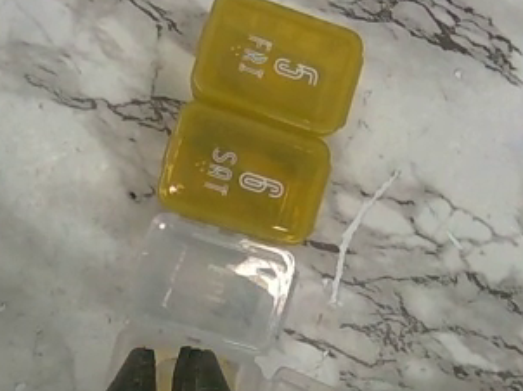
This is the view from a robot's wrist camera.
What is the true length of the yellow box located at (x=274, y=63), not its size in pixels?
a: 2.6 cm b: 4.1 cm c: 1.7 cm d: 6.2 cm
b
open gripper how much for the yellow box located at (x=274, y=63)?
2.8 cm.
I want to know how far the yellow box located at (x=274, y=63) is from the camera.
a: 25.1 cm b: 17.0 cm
b
